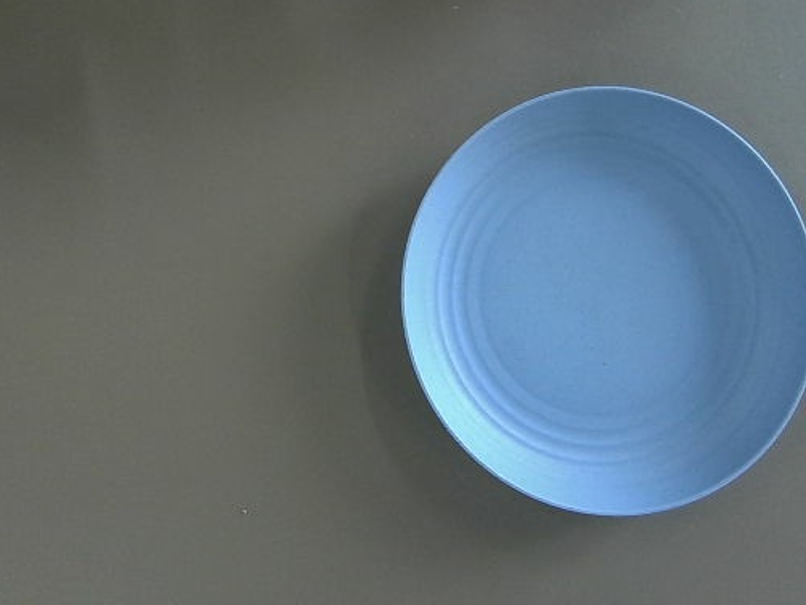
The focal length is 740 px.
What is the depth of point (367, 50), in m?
0.427
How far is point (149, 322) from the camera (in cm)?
40.1
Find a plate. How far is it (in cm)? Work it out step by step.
Position in the image: (613, 296)
Edge pixels: (610, 88), (610, 514)
Apparent span = 514 - 88 = 426 px
Real span ~ 22.4 cm
Distance from the camera = focal length * real span / apparent span = 740 * 22.4 / 426 = 38.9 cm
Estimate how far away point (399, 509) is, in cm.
39.8
